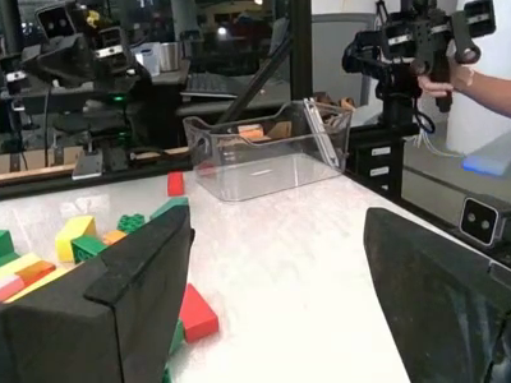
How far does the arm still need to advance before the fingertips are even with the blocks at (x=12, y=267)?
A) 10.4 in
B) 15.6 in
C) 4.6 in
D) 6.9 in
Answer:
A
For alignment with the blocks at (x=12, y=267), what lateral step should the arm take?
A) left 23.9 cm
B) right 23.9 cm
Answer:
A
